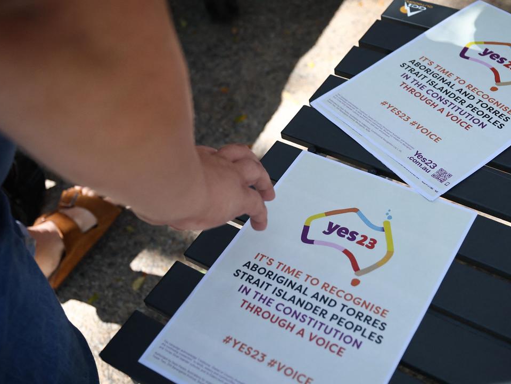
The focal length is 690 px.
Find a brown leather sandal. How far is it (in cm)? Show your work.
Position in the image: (74, 232)
Endpoints: (51, 286), (93, 196)
Apparent size = √((93 − 51)² + (286 − 196)²) = 99 px
Physical size ≈ 17.0 cm
Depth = focal length × physical size ÷ apparent size = 690 × 17.0 ÷ 99 = 118.5 cm
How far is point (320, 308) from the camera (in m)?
0.62
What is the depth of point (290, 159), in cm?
73.5
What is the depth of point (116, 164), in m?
0.41
